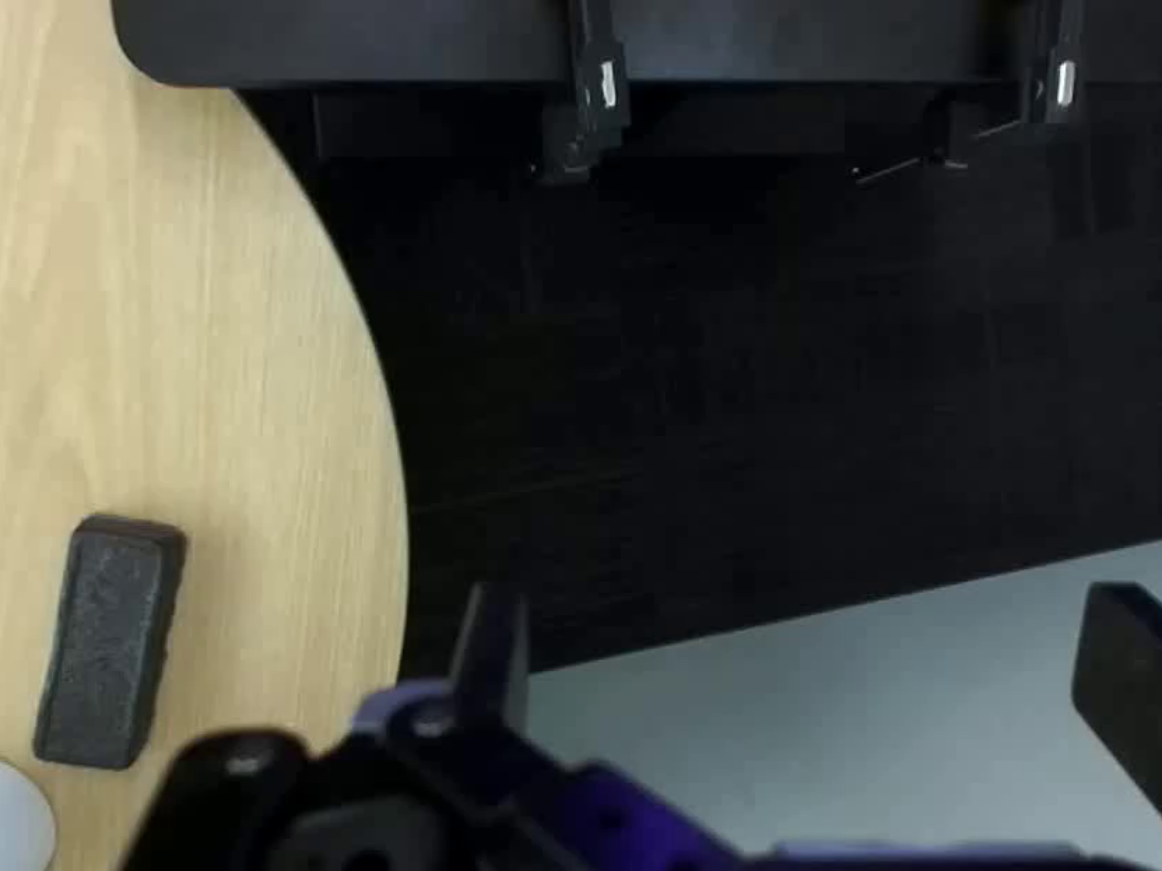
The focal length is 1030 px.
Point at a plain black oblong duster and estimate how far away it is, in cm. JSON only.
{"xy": [109, 643], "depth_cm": 51.6}
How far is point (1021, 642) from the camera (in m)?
1.225
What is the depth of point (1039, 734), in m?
0.993
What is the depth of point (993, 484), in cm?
148.3
